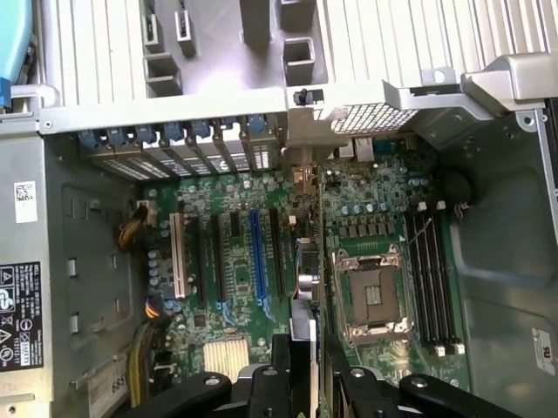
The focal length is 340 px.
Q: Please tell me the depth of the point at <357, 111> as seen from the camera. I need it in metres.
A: Close to 0.276 m.
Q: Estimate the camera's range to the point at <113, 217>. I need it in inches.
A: Its depth is about 12.2 in.
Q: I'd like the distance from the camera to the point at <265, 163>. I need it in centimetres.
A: About 33.4 cm from the camera.
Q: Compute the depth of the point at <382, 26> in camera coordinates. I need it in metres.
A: Depth: 0.416 m.
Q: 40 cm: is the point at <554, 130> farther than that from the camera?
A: nope
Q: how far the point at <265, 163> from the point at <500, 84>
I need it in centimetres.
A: That's roughly 19.7 cm.
